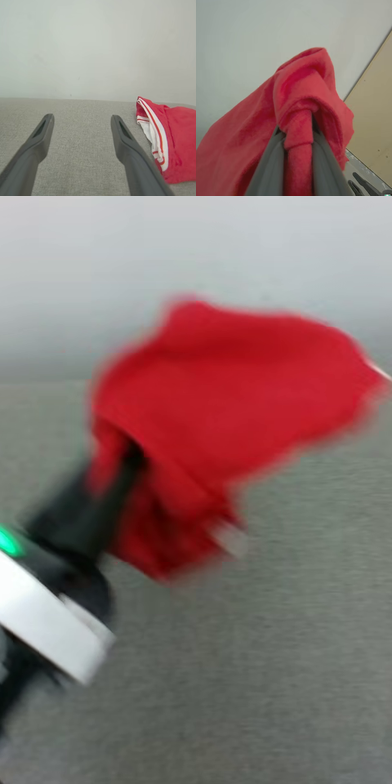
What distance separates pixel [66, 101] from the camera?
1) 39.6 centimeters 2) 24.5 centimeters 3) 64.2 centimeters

1)

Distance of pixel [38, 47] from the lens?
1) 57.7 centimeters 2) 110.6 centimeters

1)

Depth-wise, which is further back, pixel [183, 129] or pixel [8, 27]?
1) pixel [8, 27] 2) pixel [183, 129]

1)

